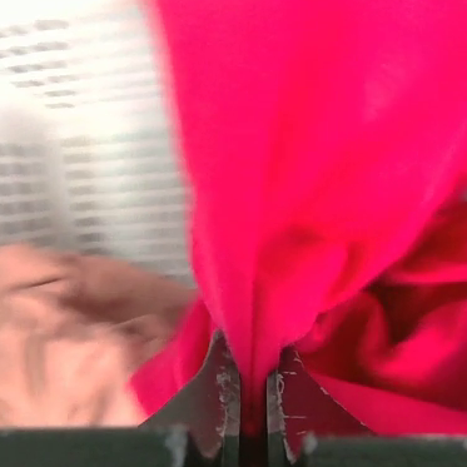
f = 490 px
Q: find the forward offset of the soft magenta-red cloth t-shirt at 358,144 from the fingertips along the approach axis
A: 4.9 cm
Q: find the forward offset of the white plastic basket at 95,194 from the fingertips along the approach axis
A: 14.0 cm
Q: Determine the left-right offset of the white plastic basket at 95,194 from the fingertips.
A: 9.4 cm to the left
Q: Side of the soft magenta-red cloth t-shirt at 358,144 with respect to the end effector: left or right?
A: right
